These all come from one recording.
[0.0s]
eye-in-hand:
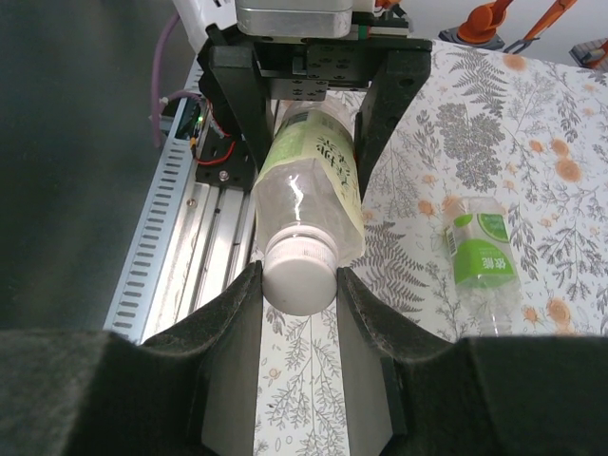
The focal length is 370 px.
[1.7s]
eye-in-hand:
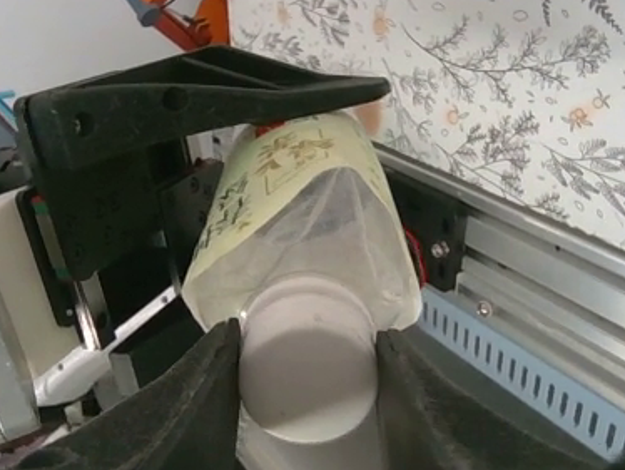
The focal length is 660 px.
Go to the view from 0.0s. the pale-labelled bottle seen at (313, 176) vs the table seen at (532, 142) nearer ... the pale-labelled bottle
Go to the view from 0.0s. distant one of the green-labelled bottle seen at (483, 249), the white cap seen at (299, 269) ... the green-labelled bottle
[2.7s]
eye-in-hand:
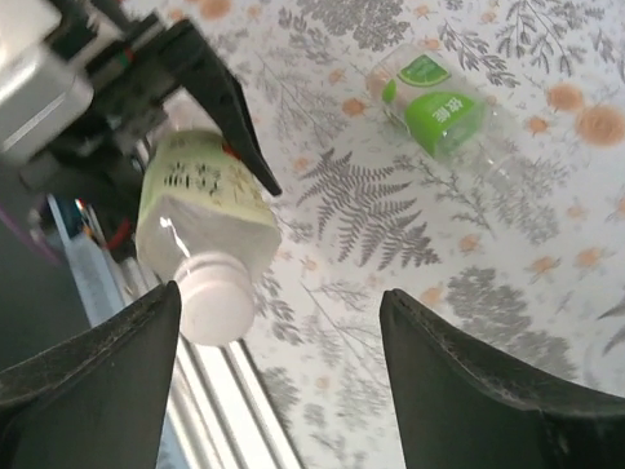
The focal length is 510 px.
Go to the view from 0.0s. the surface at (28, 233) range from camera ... 409 mm
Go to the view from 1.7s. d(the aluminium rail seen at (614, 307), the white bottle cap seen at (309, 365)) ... 283 mm
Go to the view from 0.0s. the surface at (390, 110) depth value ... 206 mm
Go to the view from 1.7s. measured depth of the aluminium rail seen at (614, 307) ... 361 mm
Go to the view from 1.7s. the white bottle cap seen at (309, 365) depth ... 133 mm
